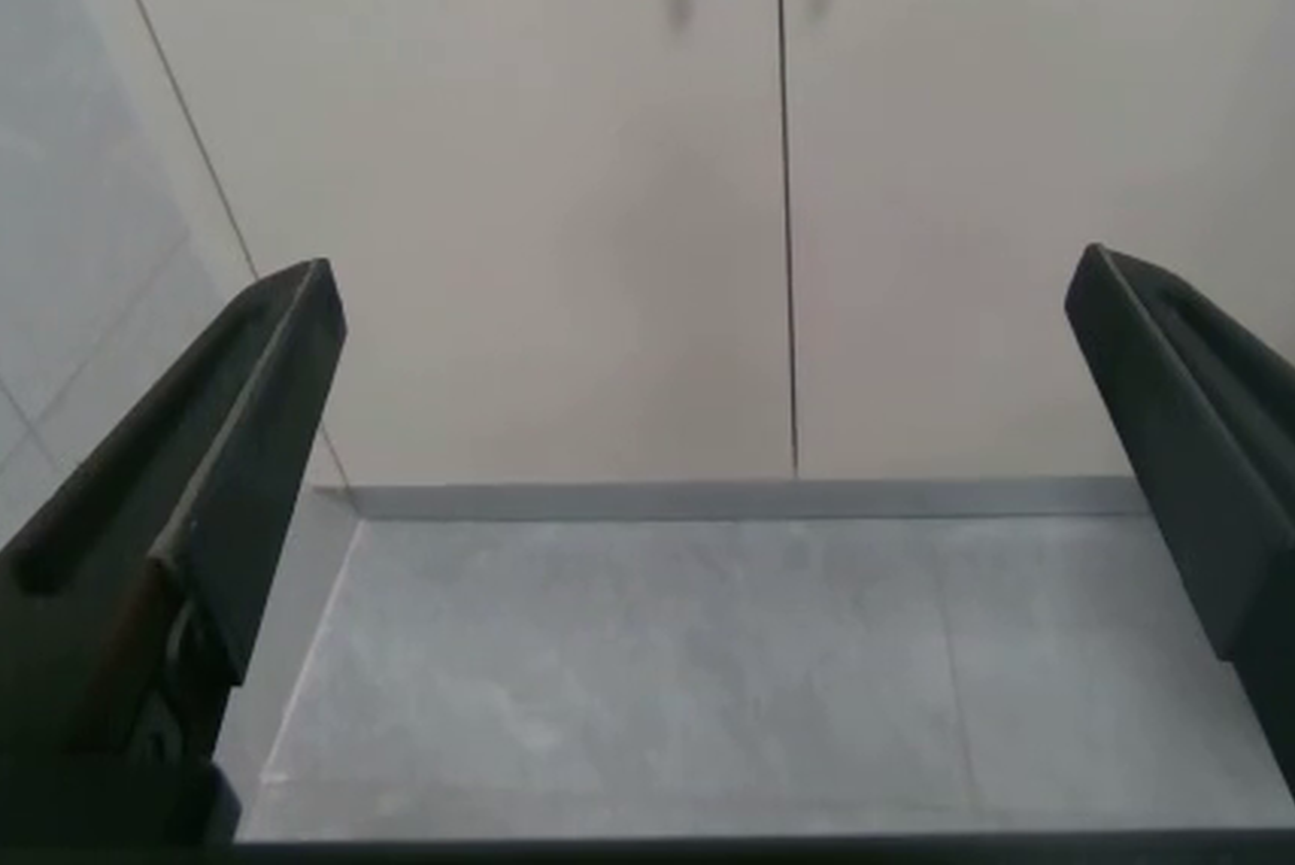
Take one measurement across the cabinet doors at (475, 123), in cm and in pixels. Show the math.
True size: about 39.8 cm
Opposite edges: (201, 133), (783, 113)
Size in the image = sqrt((783 - 201)^2 + (133 - 113)^2) = 582 px
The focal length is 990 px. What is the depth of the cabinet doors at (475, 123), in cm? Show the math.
Distance from the camera = focal length * true size / size in the image = 990 * 39.8 / 582 = 67.7 cm
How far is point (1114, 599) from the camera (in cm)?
85.6
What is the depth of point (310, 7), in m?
0.618
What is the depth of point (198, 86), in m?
0.654
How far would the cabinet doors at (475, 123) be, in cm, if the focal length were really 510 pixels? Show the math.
Distance from the camera = focal length * true size / size in the image = 510 * 39.8 / 582 = 34.9 cm
